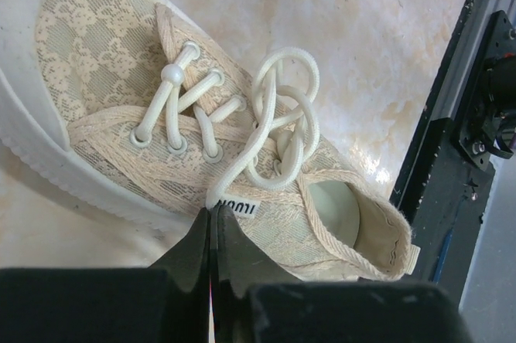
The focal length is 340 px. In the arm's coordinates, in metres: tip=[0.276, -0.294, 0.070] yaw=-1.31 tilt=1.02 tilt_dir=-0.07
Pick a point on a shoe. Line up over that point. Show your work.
Shoe: at (107, 89)
Going straight down, the gripper lands at: (173, 209)
Error right in the image ≈ -0.046 m
Error up in the image ≈ 0.054 m
Image right, in the arm's axes = (cos(yaw), sin(yaw)) = (cos(-1.31), sin(-1.31)) = (0.258, -0.966)
Image up, in the arm's axes = (-sin(yaw), cos(yaw)) = (0.966, 0.258)
Move = error right × image right + error up × image up = -0.046 × (0.258, -0.966) + 0.054 × (0.966, 0.258) = (0.040, 0.058) m
Goal = tip + move = (0.276, -0.294) + (0.040, 0.058) = (0.316, -0.236) m
Length of the move = √(0.040² + 0.058²) = 0.070 m
Lined up to begin with (within 0.02 m)? 0.070 ≥ 0.02, so no
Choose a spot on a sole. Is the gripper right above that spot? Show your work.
Sole: at (55, 162)
Going straight down, the gripper lands at: (173, 209)
Error right in the image ≈ -0.066 m
Error up in the image ≈ 0.022 m
Image right, in the arm's axes = (cos(yaw), sin(yaw)) = (cos(-1.31), sin(-1.31)) = (0.258, -0.966)
Image up, in the arm's axes = (-sin(yaw), cos(yaw)) = (0.966, 0.258)
Move = error right × image right + error up × image up = -0.066 × (0.258, -0.966) + 0.022 × (0.966, 0.258) = (0.004, 0.069) m
Goal = tip + move = (0.276, -0.294) + (0.004, 0.069) = (0.280, -0.225) m
Length of the move = √(0.004² + 0.069²) = 0.069 m
Lined up (within 0.02 m)? 0.069 ≥ 0.02, so no
